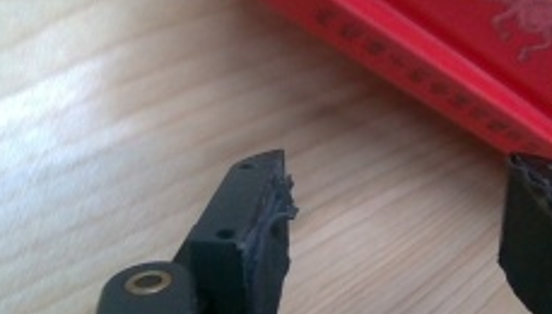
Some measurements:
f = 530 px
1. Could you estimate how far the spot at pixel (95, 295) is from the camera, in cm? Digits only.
11.0
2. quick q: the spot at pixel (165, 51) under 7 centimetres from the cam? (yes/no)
No.
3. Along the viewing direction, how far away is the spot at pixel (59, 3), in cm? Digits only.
12.7
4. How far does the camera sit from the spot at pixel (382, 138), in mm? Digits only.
156
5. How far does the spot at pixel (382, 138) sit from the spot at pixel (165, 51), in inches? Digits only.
2.6
